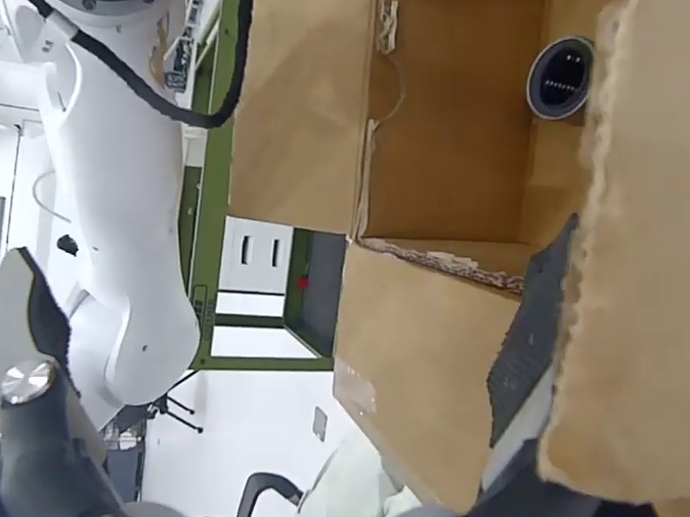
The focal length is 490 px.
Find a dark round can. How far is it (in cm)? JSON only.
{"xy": [563, 78], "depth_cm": 30.9}
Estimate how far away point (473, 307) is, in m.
0.24
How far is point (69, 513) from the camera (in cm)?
6.2
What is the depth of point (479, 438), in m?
0.22
